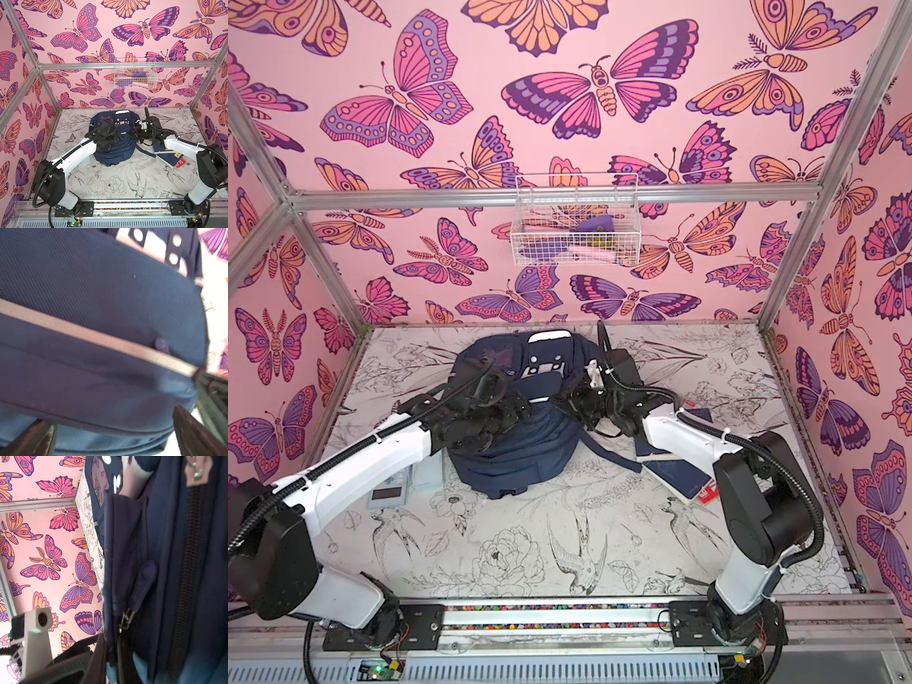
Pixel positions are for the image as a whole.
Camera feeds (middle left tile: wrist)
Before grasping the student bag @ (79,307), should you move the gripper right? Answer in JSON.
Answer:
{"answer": false}
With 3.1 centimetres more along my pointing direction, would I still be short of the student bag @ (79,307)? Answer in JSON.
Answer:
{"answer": true}
